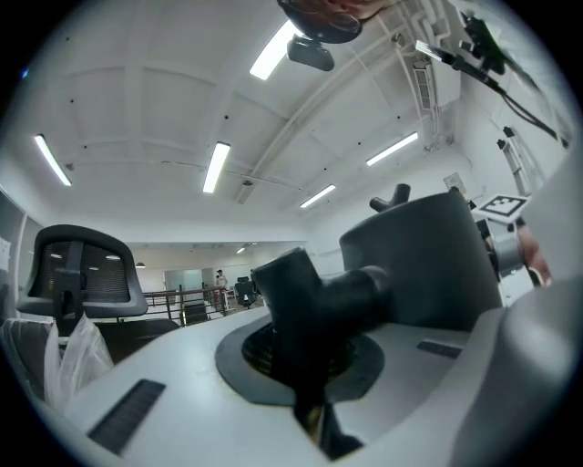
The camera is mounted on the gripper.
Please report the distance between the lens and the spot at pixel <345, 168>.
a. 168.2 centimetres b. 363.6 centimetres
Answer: b. 363.6 centimetres
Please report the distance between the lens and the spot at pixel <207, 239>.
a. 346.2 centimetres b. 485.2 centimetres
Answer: a. 346.2 centimetres
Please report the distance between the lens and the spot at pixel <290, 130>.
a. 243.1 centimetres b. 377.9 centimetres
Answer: a. 243.1 centimetres
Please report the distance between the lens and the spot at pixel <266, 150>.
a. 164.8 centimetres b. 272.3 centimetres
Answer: b. 272.3 centimetres
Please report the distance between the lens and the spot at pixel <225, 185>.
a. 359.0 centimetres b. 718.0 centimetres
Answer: a. 359.0 centimetres
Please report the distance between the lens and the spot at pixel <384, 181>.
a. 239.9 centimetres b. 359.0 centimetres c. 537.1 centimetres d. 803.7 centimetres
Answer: b. 359.0 centimetres
